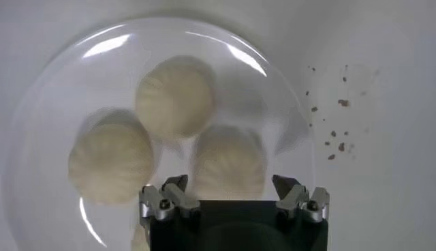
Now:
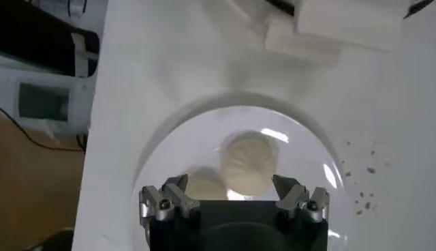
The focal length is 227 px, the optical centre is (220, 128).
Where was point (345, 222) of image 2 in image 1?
[313, 169]
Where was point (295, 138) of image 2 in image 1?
[238, 63]
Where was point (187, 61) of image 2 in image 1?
out of view
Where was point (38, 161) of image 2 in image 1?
out of view
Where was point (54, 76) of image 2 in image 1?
out of view
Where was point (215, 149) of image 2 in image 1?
[131, 84]
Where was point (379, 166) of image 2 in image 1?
[353, 96]
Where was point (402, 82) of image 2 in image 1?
out of view
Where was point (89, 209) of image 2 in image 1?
out of view
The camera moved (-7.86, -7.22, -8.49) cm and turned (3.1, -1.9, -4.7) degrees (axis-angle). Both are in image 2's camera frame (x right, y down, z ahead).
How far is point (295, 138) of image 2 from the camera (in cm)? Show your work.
Match in image 1: (238, 63)
Lens distortion: small
Corrected for the turn = (238, 63) rotated by (-3.1, 1.9, 4.7) degrees = (250, 78)
Parallax in y = 78 - 138 = -60 px
Pixels from centre = 78 - 128 = -50 px
Depth = (focal length × move down - pixels from centre × move ahead) / parallax = (227 × (-7.22) - (-50) × (-8.49)) / (-60) = (-1638.94 - 424.5) / (-60) = -2063.44 / (-60) = 34.4 cm
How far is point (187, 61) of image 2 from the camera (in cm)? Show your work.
Match in image 1: out of view, so can't triangulate
Depth by eye ≈ 34.8 cm
